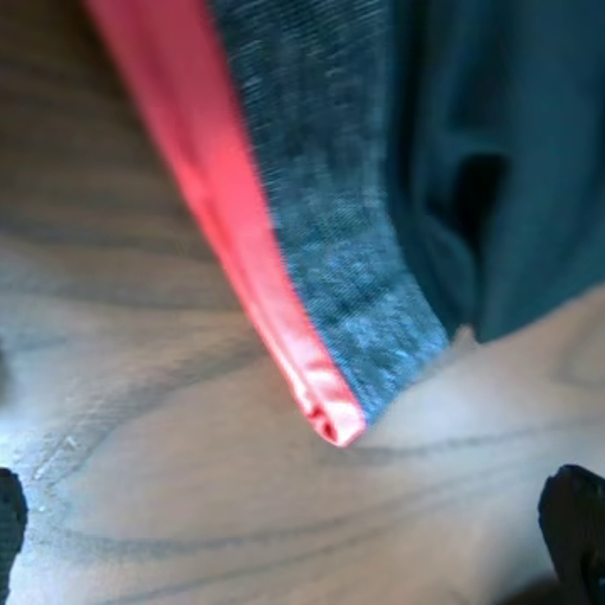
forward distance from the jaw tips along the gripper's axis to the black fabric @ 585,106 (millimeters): 110
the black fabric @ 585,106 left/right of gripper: right
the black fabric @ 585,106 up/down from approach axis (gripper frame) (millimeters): 53 up
